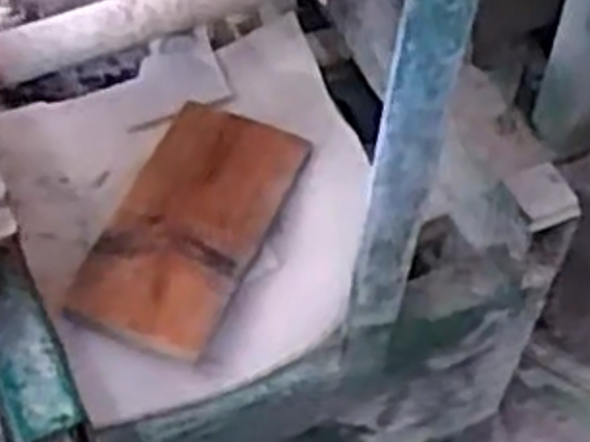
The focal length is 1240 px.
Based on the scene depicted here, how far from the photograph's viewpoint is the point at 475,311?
1091 mm

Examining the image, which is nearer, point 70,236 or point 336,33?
point 70,236

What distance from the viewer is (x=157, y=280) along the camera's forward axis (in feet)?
3.350

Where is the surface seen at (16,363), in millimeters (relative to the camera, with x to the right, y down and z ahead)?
(-204, 104, 908)

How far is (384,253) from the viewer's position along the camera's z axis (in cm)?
91.4

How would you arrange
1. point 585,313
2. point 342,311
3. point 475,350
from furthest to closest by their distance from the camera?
1. point 585,313
2. point 475,350
3. point 342,311

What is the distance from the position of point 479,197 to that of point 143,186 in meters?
0.298

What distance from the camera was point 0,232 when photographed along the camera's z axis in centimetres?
87.9

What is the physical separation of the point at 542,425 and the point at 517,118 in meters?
0.521

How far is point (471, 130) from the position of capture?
3.512 feet

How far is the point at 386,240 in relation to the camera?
0.889 metres

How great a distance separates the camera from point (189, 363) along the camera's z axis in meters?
0.998

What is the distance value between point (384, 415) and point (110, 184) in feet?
1.202

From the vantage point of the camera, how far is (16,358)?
90.9 centimetres

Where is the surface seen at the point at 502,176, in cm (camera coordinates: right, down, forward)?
(17.6, -3.8, 104.9)

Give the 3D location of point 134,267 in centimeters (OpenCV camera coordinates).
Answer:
(-13.4, 3.8, 102.7)

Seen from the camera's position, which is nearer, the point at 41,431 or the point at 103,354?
the point at 41,431

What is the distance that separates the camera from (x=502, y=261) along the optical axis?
3.529 feet

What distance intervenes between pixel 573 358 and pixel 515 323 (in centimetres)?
37.9

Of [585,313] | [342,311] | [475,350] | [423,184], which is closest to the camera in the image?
[423,184]

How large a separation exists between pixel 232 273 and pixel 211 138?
15.3cm

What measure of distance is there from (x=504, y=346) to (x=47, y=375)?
485 millimetres

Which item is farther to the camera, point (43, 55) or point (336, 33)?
point (336, 33)
